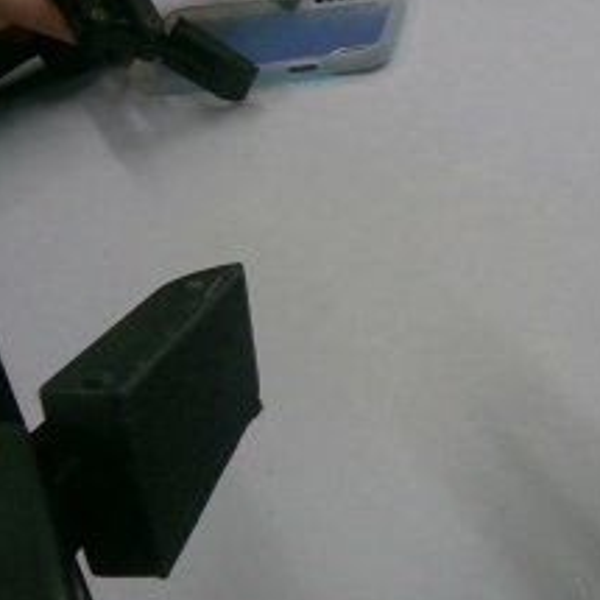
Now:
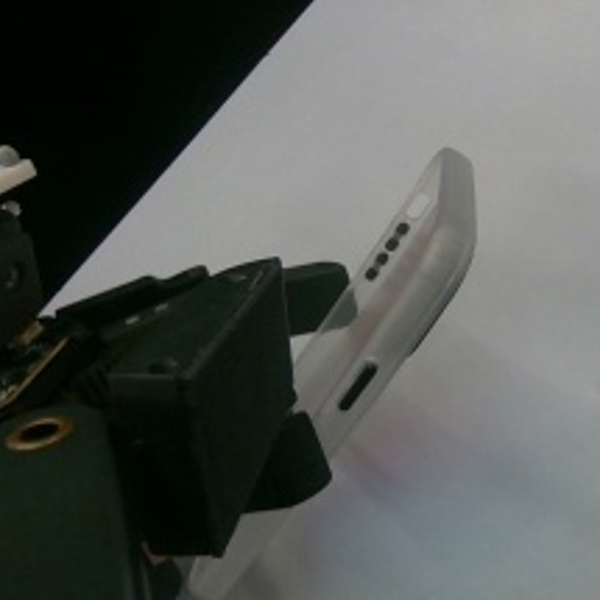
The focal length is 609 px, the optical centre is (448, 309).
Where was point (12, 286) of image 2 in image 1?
moved
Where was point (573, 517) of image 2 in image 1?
[509, 161]
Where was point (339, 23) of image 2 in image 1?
out of view
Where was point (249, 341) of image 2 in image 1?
on the gripper
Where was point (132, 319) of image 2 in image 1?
moved
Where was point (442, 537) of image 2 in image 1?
[384, 165]
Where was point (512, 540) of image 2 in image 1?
[448, 171]
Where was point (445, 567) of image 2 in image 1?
[380, 184]
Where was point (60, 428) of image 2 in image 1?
on the gripper
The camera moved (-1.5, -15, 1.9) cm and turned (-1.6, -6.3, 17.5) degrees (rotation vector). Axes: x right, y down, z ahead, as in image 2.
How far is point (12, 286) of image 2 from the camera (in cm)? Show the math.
Match in image 1: it moved, so can't triangulate
Depth ≈ 18.4 cm
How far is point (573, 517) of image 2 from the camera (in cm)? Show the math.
Match in image 1: (509, 161)
Lens distortion: small
With the camera's turn undone = (509, 161) rotated by (1.6, 6.3, -17.5) degrees = (526, 119)
Disparity in y = 119 - 517 = -398 px
Pixels from centre = 119 - 309 = -190 px
Depth = (focal length × move down - pixels from centre × move ahead) / disparity = (609 × (-15) - (-190) × 1.9) / (-398) = (-9135 - (-361)) / (-398) = -8774 / (-398) = 22.0 cm
